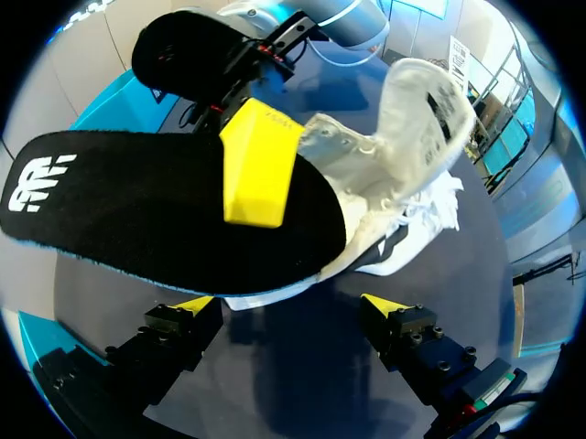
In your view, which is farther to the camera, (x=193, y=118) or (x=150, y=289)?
(x=150, y=289)

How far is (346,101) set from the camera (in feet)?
1.01

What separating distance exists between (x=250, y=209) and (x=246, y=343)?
15.8 cm

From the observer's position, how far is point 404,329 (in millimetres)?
61

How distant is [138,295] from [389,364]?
264mm

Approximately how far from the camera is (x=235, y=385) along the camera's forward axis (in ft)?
0.45

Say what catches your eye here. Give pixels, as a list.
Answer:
- insole (137, 206)

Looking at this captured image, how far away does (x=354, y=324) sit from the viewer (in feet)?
0.54

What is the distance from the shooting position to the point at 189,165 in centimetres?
5.6

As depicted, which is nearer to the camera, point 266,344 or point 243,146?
point 243,146

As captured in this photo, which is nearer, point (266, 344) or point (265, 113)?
point (265, 113)

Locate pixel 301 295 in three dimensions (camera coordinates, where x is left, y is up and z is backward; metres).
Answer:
(-0.010, -0.069, -0.177)

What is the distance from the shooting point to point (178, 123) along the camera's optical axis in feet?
1.01

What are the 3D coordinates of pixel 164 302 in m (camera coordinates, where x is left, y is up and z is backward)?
(0.145, -0.090, -0.173)

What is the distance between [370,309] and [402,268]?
0.12 meters

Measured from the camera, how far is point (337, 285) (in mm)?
180

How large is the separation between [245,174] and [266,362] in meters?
0.17

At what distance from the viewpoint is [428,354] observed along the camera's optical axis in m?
0.04
